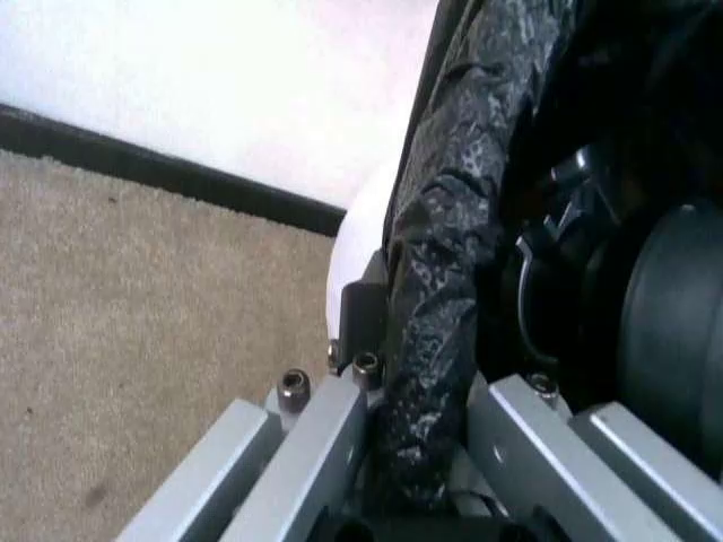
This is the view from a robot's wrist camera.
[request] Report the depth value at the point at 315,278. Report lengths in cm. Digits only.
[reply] 61.1
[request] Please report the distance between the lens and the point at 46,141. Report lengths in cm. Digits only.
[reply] 45.3
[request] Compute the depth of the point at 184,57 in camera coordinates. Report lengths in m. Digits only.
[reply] 0.416
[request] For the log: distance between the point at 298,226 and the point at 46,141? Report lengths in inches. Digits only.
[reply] 13.6
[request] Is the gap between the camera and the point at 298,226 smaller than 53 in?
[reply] Yep.
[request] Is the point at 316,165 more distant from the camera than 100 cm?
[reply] Nope.
